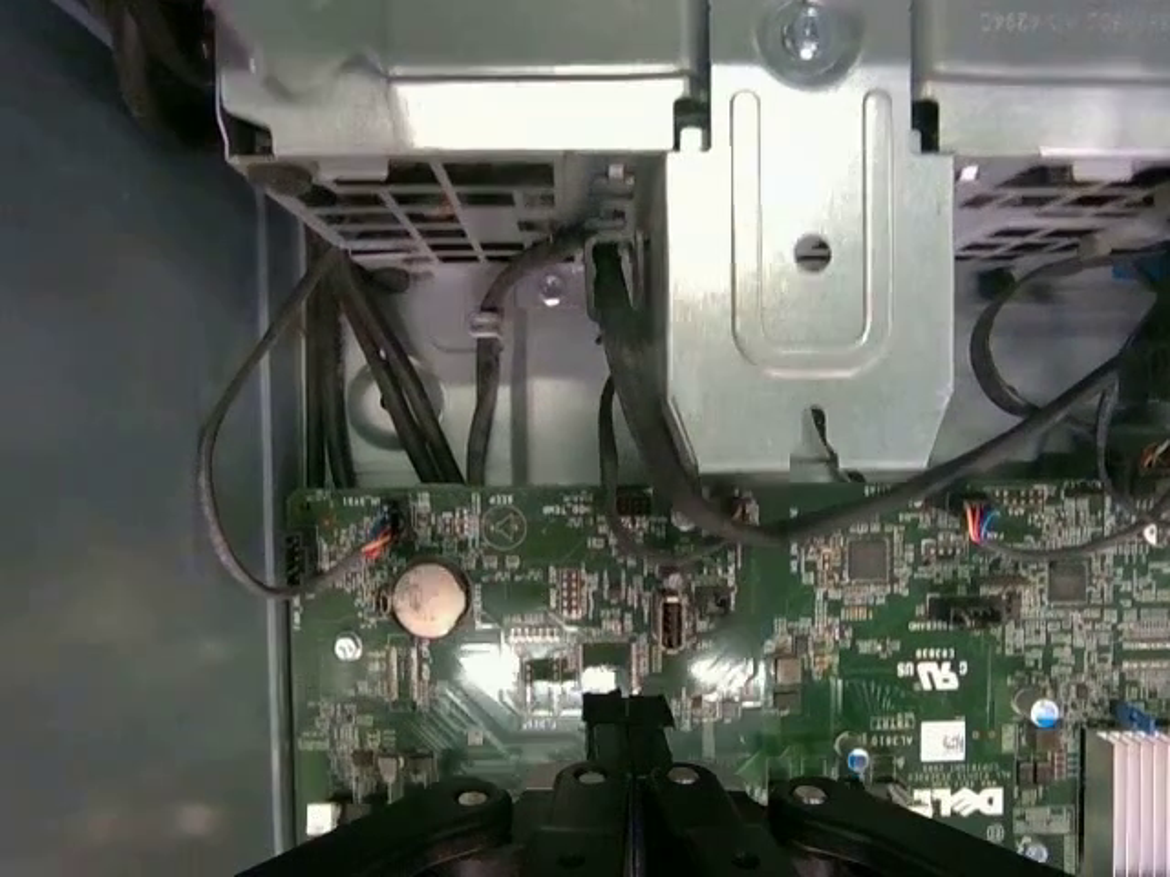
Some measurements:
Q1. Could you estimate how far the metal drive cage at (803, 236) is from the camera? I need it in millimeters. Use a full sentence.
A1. The estimated depth of the metal drive cage at (803, 236) from the camera is 120 millimeters.

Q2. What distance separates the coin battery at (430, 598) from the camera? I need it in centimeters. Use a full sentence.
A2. The coin battery at (430, 598) appears at a camera distance of 19.8 centimeters.

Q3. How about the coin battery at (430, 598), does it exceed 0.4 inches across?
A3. Yes.

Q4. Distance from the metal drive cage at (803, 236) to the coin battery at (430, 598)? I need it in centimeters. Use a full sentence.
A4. In the real scene, the coin battery at (430, 598) and the metal drive cage at (803, 236) are separated by 13.4 centimeters, point to point.

